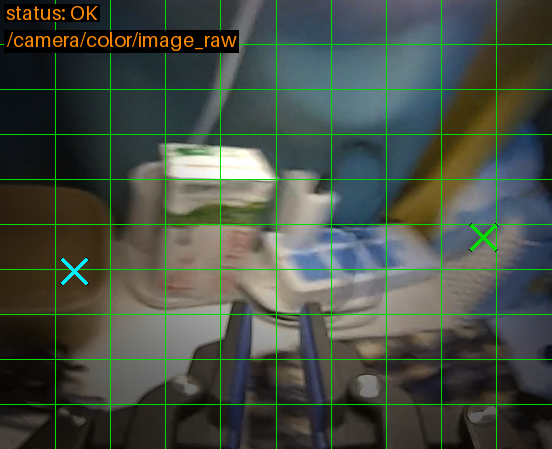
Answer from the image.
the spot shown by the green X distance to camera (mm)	320
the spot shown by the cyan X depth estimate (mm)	250
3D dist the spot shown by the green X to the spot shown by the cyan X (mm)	354
